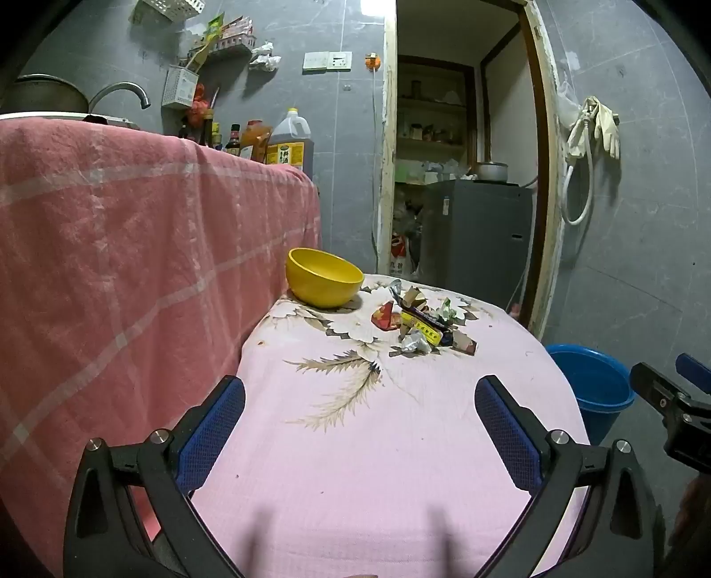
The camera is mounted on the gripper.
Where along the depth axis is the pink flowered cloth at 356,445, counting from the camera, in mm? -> 203 millimeters.
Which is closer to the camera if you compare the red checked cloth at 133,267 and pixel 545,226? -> The red checked cloth at 133,267.
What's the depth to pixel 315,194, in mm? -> 710 millimeters.
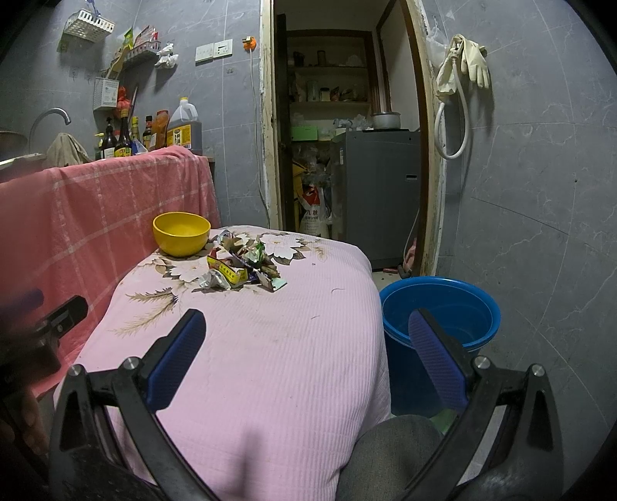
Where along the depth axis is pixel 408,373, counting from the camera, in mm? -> 346 millimeters.
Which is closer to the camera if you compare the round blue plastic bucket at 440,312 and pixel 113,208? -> Pixel 113,208.
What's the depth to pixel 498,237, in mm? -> 635 millimeters.
